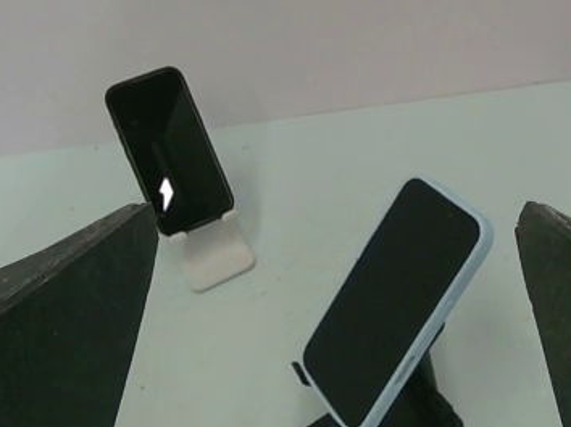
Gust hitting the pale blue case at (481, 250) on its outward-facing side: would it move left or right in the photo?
Left
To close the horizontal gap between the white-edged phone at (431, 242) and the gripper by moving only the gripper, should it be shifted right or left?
Right
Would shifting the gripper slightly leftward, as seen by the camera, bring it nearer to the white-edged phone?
No
